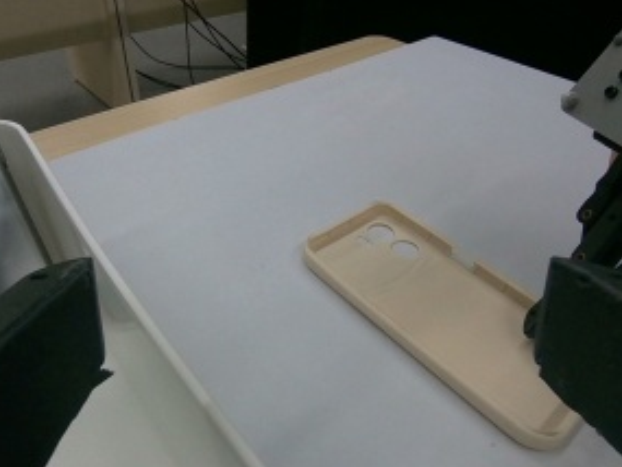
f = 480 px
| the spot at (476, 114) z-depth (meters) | 0.476 |
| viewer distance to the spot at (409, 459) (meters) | 0.208 |
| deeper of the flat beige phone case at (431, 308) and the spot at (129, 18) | spot at (129, 18) |
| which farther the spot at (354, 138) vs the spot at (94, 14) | spot at (94, 14) |
